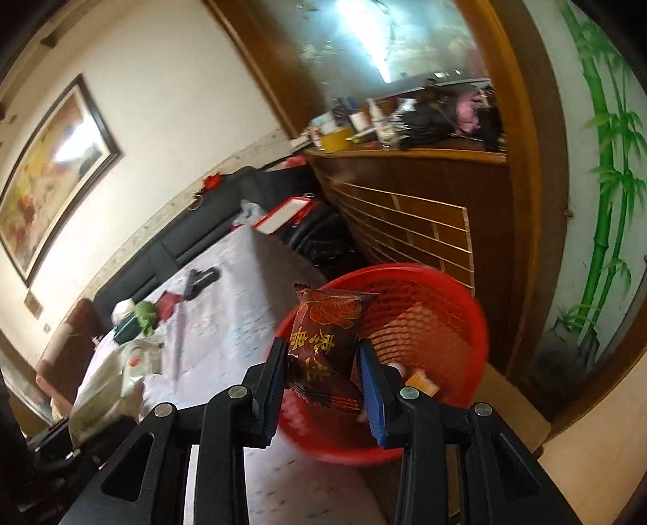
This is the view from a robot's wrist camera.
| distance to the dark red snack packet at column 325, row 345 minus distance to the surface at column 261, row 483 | -5.1 cm. |
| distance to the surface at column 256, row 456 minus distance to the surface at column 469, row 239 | -25.0 cm. |
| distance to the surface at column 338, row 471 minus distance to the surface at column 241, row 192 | -137.0 cm. |
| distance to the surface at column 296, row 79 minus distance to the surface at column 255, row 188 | -47.6 cm. |
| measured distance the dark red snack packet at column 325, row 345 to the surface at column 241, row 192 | 160.1 cm. |
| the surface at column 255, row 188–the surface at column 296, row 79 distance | 73.6 cm. |
